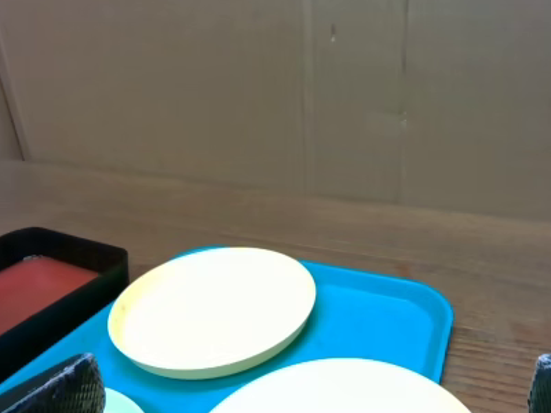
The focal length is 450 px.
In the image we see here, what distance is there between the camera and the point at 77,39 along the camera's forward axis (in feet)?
2.639

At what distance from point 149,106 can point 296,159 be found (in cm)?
28.4

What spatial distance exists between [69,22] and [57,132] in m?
0.223

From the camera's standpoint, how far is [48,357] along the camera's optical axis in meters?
0.378

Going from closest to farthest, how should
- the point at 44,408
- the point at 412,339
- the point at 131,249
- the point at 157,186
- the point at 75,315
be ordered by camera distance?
the point at 44,408 → the point at 412,339 → the point at 75,315 → the point at 131,249 → the point at 157,186

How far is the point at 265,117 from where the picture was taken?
0.675 meters

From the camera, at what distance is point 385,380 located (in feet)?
0.973

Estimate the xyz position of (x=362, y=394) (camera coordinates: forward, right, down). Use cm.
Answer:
(30.2, 6.1, 13.0)

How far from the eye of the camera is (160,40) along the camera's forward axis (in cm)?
72.0

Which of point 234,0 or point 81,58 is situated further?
point 81,58

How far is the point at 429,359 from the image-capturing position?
1.089 feet

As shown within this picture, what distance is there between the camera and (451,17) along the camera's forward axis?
1.655 feet

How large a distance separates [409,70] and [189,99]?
0.356 metres

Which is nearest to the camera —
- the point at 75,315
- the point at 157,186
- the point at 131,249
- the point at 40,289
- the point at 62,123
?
the point at 75,315

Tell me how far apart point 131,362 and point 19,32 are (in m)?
0.757

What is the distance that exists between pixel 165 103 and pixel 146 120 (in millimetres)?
57

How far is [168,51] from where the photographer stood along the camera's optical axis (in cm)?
72.0

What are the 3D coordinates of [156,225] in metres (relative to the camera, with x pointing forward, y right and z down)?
(0.628, -0.161, 0.026)

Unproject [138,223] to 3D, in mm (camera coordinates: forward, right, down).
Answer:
(639, -188, 24)

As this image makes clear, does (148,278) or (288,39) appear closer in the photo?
(148,278)

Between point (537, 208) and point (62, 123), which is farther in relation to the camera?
point (62, 123)

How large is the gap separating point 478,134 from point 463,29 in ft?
0.407

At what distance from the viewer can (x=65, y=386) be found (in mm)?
85
